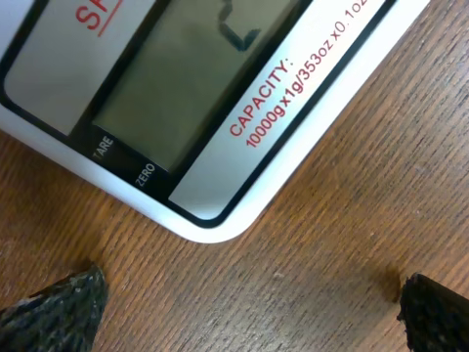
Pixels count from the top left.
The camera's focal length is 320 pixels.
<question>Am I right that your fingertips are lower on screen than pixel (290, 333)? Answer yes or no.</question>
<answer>No</answer>
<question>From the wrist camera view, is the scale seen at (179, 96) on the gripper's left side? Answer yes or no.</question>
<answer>Yes</answer>
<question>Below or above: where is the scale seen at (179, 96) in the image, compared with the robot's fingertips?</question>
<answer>Above</answer>
